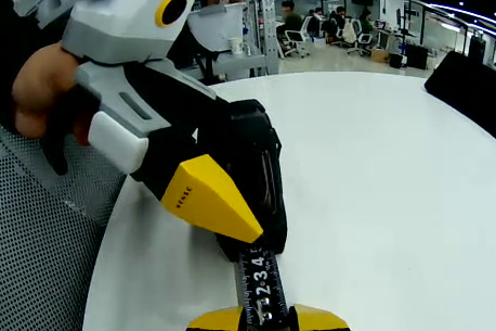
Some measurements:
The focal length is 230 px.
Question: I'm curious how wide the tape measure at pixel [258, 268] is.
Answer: roughly 2.3 centimeters

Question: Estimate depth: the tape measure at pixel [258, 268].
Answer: roughly 13.2 centimeters

